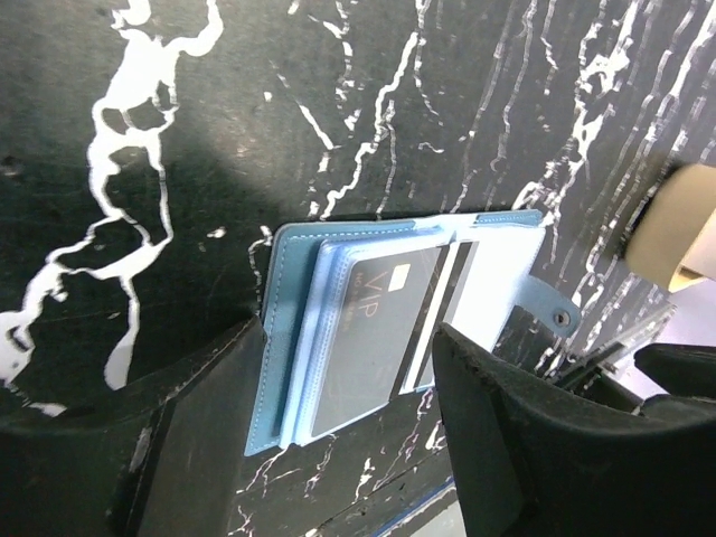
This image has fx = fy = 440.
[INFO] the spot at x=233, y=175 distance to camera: 12 centimeters
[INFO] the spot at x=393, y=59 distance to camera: 13 centimeters
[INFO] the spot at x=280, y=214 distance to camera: 13 centimeters
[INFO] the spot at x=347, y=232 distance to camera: 15 centimeters
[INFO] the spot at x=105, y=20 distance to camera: 8 centimeters
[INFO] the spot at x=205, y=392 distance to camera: 9 centimeters
